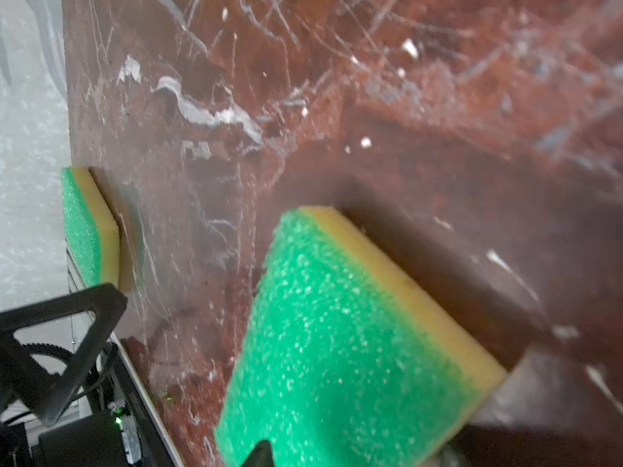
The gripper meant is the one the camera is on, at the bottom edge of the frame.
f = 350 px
The sponge @ (362, 377) — how far ahead of the fingertips along the approach axis in centimetres? 0.6 centimeters
how far to strafe and how far to raise or lower to aim at the sponge @ (362, 377)
(in centimetres) Right by 0.4 centimeters, up by 2.1 centimeters
